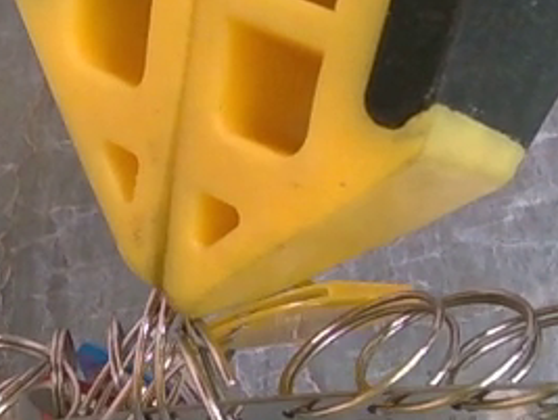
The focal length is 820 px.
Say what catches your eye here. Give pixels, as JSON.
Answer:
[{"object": "keyring", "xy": [429, 358]}]

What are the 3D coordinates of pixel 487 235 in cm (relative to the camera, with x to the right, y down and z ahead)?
(6.3, 0.7, 25.1)

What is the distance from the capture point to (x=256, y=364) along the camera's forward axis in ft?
0.751

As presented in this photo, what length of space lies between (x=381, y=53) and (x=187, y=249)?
0.099 feet

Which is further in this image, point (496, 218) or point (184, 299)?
point (496, 218)

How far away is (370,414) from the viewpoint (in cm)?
10.0

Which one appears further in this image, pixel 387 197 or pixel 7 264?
pixel 7 264

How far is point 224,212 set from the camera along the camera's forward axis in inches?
3.25

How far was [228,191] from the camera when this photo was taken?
0.254 feet

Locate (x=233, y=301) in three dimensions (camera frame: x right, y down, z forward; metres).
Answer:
(-0.005, 0.010, 0.091)

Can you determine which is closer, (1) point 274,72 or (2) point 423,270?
(1) point 274,72

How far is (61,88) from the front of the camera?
8.8 cm

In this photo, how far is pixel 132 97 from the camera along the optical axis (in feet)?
0.268

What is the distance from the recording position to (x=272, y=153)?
74 mm

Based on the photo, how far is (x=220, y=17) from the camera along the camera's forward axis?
0.237 ft
